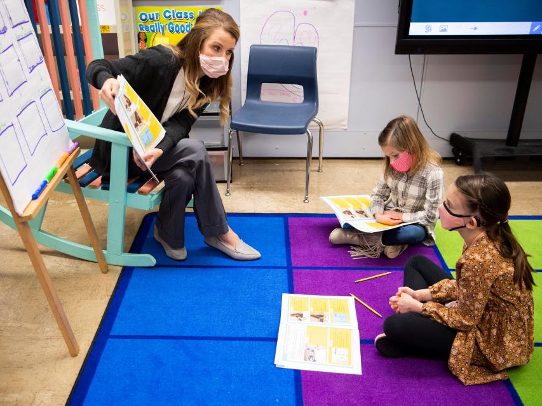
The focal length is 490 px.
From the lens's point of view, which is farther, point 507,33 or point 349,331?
point 507,33

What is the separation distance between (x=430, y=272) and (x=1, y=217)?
1852 millimetres

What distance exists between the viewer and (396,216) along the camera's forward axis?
7.43 ft

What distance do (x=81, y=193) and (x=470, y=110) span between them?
262 centimetres

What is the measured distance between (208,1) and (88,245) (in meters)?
1.70

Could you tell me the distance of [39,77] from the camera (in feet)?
5.48

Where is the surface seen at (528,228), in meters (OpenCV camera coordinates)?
(1.32, 0.13, 2.55)

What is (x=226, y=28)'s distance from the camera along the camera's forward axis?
2024 millimetres

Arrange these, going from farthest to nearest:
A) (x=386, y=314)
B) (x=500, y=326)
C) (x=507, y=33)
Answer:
1. (x=507, y=33)
2. (x=386, y=314)
3. (x=500, y=326)

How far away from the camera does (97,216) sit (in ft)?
8.65

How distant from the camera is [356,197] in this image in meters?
2.55

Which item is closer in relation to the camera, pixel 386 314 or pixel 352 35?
pixel 386 314

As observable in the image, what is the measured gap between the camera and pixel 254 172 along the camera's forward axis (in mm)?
3241

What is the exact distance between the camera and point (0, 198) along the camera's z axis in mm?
2770

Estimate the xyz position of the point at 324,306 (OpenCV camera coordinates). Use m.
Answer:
(0.21, 0.40, 1.91)

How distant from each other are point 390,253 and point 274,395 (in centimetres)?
98

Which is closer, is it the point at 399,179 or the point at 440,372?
the point at 440,372

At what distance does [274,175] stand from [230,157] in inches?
16.8

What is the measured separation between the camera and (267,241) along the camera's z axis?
2.40 m

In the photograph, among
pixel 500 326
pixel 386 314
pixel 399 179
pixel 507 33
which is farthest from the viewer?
pixel 507 33

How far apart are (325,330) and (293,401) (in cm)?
33

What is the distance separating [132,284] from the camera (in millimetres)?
2053

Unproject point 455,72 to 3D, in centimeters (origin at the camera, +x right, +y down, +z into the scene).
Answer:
(122, -86, 326)
